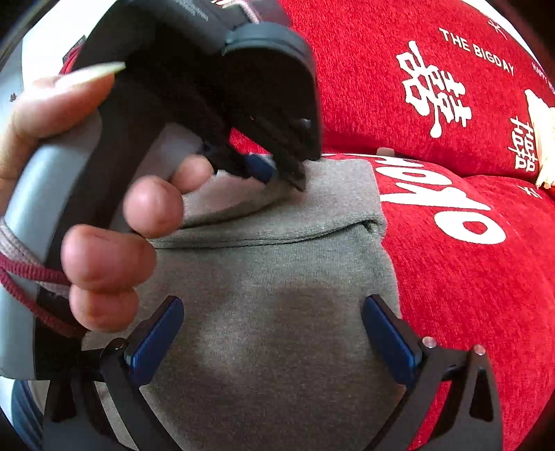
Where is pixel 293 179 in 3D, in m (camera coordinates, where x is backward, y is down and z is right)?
(-0.144, -0.039, 0.015)

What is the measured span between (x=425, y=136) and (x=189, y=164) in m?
0.406

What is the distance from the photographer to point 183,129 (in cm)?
6.1

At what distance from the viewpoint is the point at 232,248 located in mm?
161

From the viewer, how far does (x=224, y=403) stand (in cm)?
7.9

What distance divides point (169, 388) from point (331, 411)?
0.084 metres

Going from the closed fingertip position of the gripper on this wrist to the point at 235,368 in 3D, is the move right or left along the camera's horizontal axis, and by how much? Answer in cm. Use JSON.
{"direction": "left", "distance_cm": 2.0}

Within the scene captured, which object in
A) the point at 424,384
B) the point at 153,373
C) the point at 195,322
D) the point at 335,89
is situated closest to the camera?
the point at 424,384

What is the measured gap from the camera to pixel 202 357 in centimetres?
9.9

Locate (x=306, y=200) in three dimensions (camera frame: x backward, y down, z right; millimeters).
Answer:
(-178, -30, 29)

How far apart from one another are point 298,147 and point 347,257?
0.076 metres

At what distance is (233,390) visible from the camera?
0.084 metres

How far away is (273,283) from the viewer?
0.131 m

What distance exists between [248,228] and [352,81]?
307 mm

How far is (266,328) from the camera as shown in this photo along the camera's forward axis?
0.108 m

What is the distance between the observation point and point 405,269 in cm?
12.8

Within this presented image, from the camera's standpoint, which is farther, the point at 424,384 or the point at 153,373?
the point at 153,373

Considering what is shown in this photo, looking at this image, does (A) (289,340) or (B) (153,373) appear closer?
(B) (153,373)

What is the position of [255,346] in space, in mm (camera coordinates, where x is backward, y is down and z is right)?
(-101, 57, -9)

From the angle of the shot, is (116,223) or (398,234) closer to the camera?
(116,223)

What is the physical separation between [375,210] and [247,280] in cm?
10.5

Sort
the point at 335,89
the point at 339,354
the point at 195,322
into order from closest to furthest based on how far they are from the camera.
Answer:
the point at 339,354 → the point at 195,322 → the point at 335,89

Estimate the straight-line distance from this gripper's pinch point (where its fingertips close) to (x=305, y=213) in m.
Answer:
0.067

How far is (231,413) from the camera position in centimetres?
7.5

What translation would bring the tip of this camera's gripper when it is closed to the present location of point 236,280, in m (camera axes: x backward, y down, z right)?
(-0.007, -0.008, -0.025)

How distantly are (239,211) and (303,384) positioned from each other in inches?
5.23

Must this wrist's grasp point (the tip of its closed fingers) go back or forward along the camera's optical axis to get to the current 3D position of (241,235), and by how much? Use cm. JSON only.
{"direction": "forward", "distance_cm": 2.8}
